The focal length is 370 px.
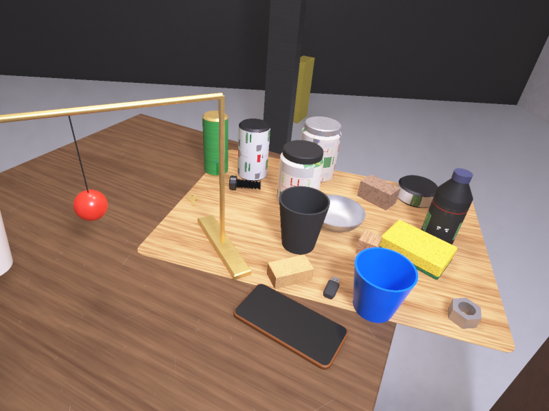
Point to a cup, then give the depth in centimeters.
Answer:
(383, 275), 55.8 centimeters

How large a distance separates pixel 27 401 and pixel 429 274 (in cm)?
57.3

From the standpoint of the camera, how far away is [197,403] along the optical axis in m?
0.418

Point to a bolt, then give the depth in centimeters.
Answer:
(243, 183), 76.9 centimeters

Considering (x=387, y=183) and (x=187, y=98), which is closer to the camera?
(x=187, y=98)

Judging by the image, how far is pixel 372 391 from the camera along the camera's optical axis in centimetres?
44.6

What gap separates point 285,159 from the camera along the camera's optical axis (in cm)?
69.7

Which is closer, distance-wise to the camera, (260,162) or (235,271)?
(235,271)

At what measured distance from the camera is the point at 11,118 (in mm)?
379

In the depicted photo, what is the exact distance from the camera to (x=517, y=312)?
1599 mm

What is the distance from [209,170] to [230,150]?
0.137 metres

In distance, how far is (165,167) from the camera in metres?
0.841

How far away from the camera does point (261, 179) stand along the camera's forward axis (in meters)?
0.819

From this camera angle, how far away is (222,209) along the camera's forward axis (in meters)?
0.585

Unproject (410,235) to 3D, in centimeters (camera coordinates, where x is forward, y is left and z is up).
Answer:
(65.4, -23.8, -5.2)

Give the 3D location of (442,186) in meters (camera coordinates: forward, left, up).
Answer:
(0.646, -0.291, 0.033)

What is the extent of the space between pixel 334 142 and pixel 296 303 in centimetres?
37.9

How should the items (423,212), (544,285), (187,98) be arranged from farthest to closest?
(544,285), (423,212), (187,98)

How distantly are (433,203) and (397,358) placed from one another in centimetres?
92.3

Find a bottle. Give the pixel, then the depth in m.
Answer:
(449, 207), 0.633 m
